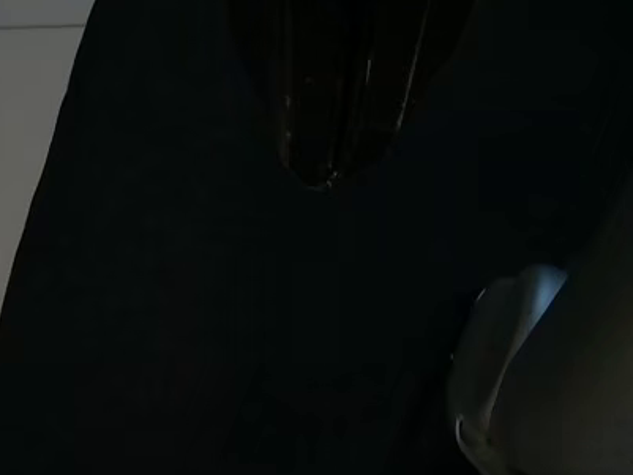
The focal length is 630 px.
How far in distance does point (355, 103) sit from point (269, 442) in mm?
423

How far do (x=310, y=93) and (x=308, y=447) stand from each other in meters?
0.420

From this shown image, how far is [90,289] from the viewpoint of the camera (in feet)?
1.714

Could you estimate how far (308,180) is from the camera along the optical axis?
0.096 metres

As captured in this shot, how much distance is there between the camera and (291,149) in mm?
88

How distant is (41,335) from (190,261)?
140 millimetres

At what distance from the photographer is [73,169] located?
58.0 centimetres

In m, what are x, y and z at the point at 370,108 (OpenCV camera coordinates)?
(0.007, -0.016, 0.080)

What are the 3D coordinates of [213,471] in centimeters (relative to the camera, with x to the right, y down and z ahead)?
(-7.7, 17.5, 46.0)

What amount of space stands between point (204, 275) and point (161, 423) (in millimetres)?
123

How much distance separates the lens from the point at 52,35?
68.1 cm

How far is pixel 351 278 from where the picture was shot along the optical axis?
50.5 cm

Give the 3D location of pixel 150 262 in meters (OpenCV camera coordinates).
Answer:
(-0.141, 0.022, 0.526)

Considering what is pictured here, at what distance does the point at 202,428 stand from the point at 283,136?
1.396 ft

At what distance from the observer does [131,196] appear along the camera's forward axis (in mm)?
556

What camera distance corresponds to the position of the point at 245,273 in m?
0.514

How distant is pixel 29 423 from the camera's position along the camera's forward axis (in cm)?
48.6

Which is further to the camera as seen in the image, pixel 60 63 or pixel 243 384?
pixel 60 63

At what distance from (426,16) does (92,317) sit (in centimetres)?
49.3
